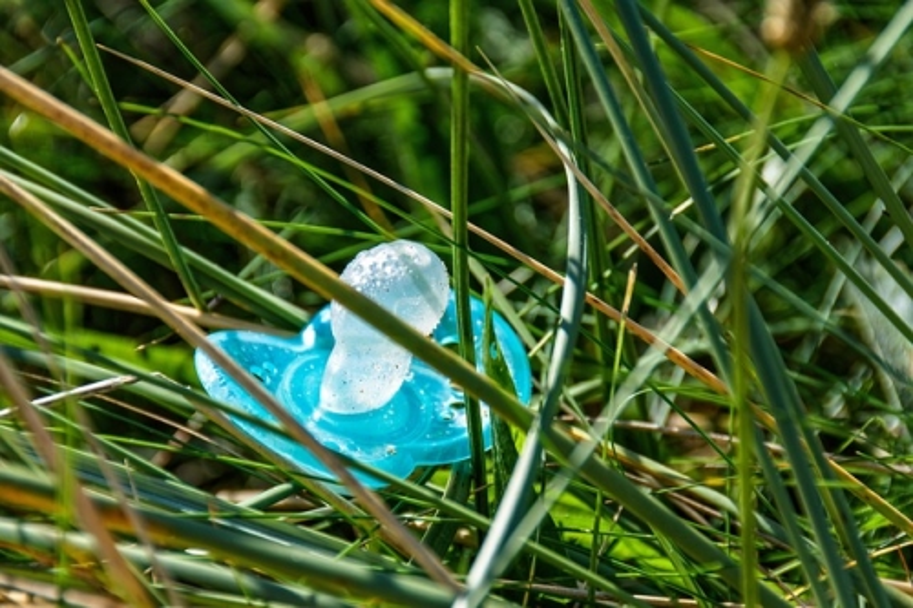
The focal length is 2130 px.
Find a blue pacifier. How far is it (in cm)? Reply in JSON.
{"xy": [367, 373], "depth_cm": 27.3}
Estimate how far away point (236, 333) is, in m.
0.28
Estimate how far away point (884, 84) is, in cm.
34.2
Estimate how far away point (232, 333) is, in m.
0.28
